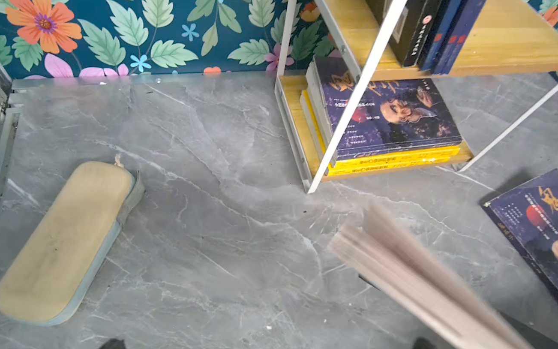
lens-to-spot at (281, 28) distance ... 53.4 centimetres
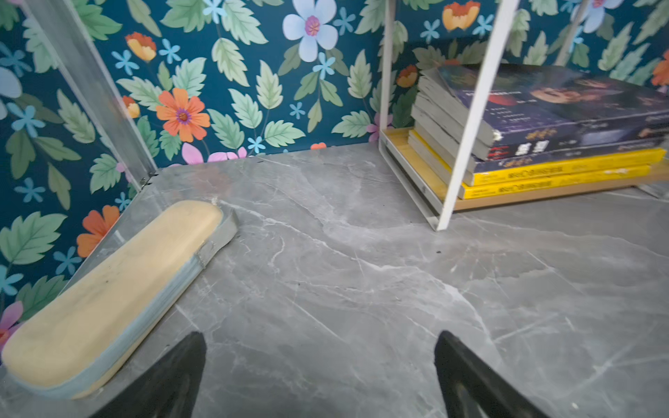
lens-to-spot at (229, 377) distance ... 17.3 centimetres
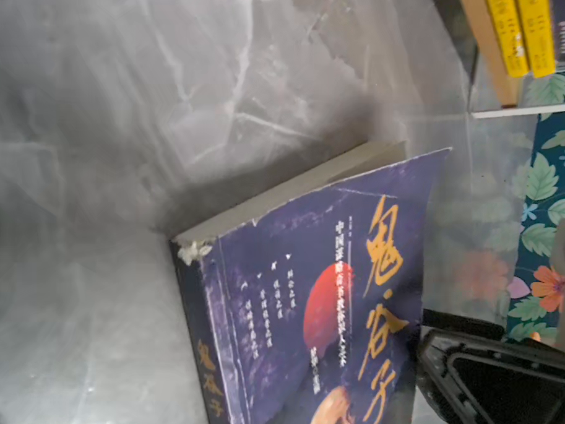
lens-to-spot at (190, 184) distance ... 13.2 centimetres
